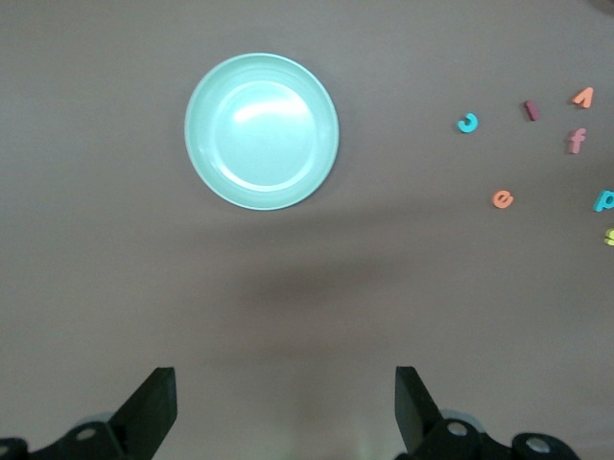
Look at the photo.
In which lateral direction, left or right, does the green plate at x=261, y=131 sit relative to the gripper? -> It's left for the green plate at x=261, y=131.
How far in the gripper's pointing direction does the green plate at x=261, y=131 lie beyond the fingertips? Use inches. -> The green plate at x=261, y=131 is 13.8 inches ahead.
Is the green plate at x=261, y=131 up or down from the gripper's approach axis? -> It's up.
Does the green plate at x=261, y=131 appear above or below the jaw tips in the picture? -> The green plate at x=261, y=131 appears above the jaw tips in the picture.
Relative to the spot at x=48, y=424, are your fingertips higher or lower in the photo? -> In the photo, the fingertips appear higher than the spot at x=48, y=424.
